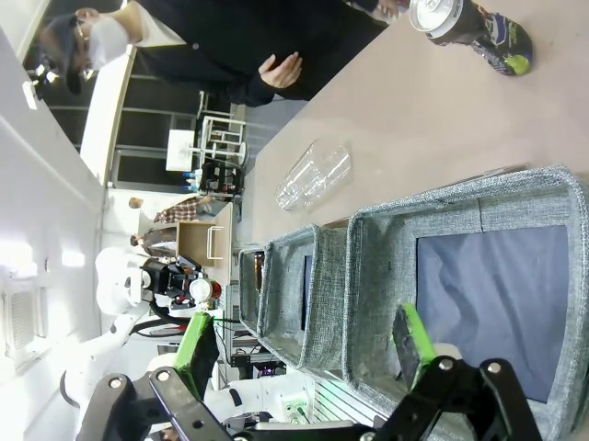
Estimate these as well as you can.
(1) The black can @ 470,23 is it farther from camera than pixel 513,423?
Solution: yes
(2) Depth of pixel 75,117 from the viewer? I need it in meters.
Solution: 4.483
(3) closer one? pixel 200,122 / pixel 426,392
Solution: pixel 426,392
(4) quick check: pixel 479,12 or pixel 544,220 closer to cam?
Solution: pixel 479,12
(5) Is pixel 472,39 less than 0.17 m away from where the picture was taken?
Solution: no
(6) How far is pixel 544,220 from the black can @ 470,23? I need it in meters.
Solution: 0.176
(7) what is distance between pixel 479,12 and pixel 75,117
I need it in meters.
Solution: 5.939
